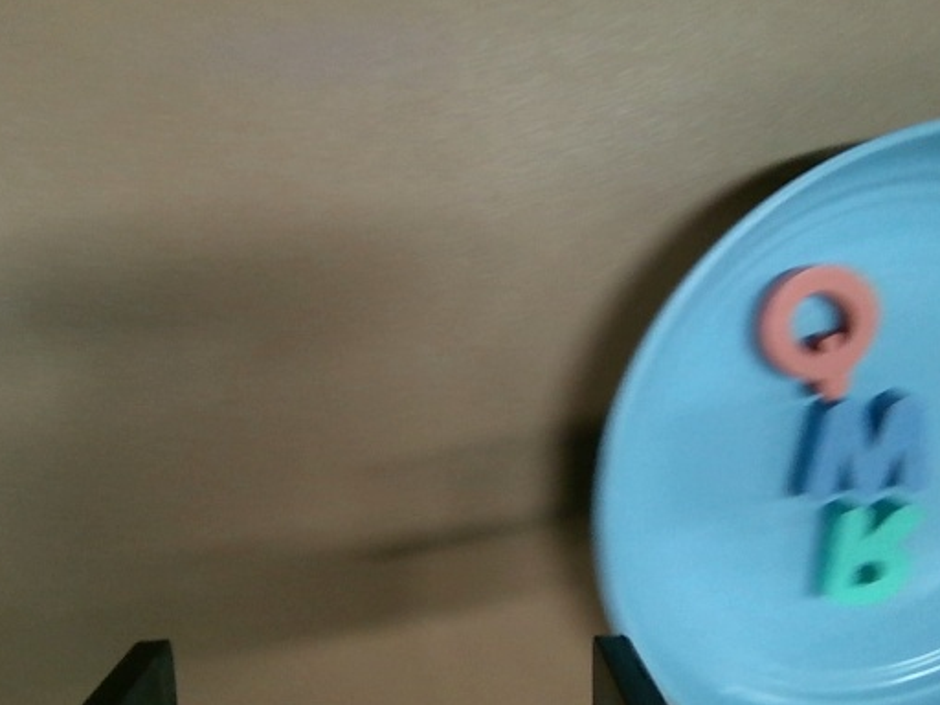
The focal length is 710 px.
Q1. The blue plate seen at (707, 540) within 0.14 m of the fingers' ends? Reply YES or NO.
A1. YES.

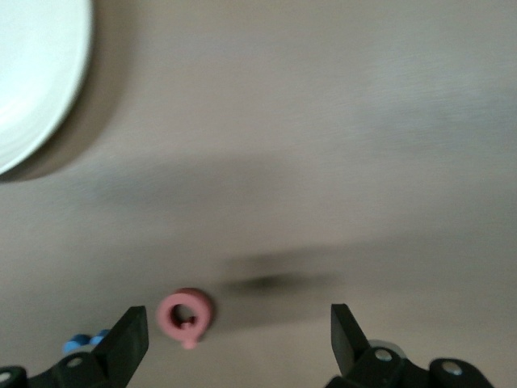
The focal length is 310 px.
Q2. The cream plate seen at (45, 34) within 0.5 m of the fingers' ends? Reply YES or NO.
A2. YES.

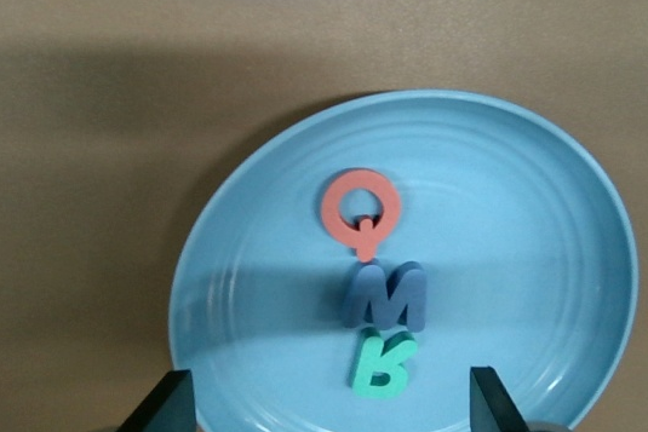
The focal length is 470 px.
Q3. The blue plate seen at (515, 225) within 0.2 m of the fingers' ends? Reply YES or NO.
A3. YES.

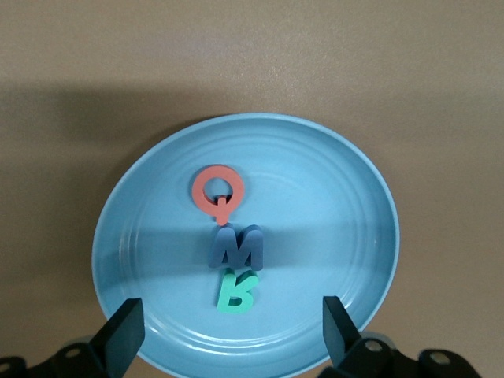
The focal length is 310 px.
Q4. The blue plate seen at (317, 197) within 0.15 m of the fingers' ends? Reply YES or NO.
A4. YES.

